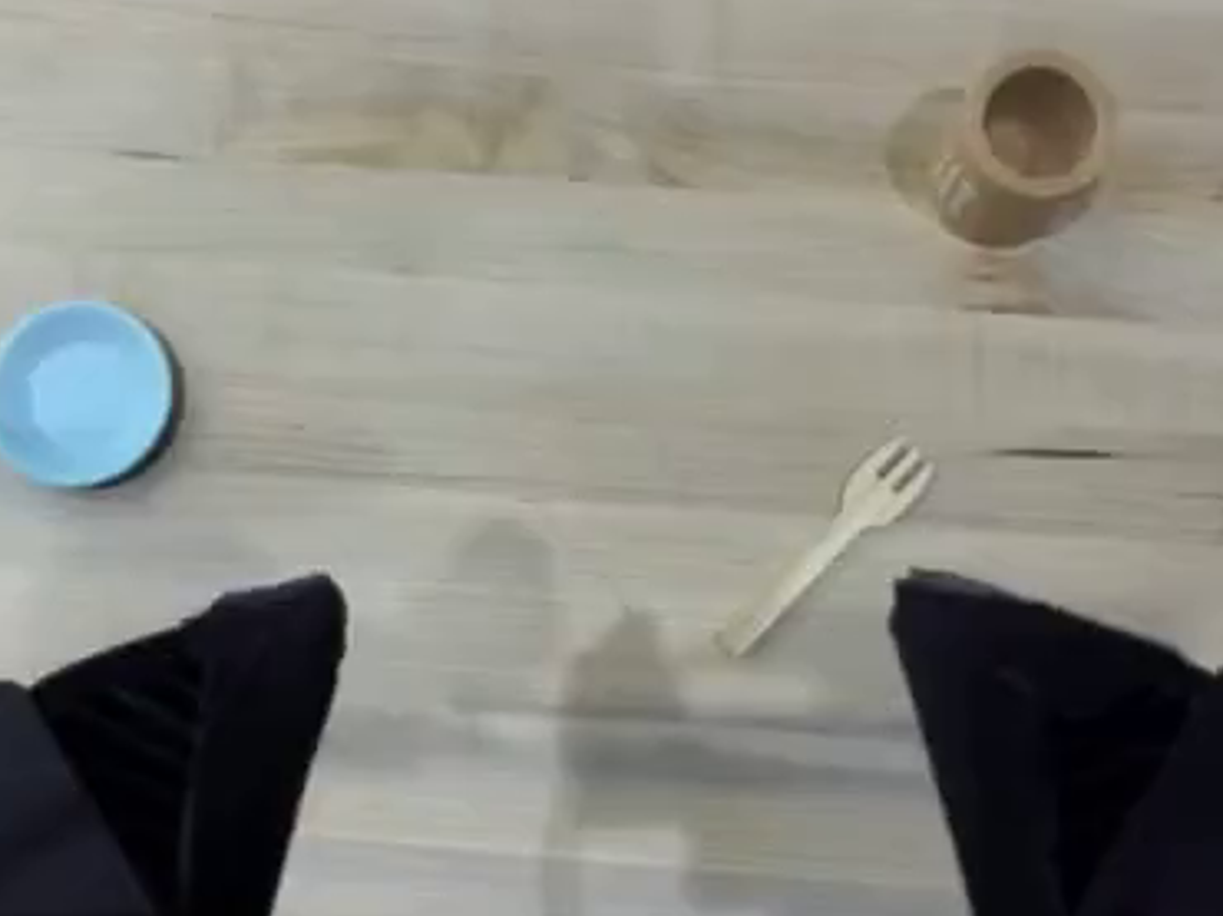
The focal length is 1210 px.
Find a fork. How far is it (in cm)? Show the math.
Position in the image: (824, 553)
Endpoints: (723, 647), (919, 450)
Size in pixels = √((919 - 723)² + (647 - 450)²) = 278 px
True size ≈ 11.4 cm
Distance from the camera = focal length · true size / size in pixels = 1210 · 11.4 / 278 = 49.6 cm
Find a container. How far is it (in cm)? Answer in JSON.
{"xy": [1013, 147], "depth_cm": 48.8}
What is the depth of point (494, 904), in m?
0.486
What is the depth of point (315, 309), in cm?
51.4
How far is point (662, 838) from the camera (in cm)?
48.7
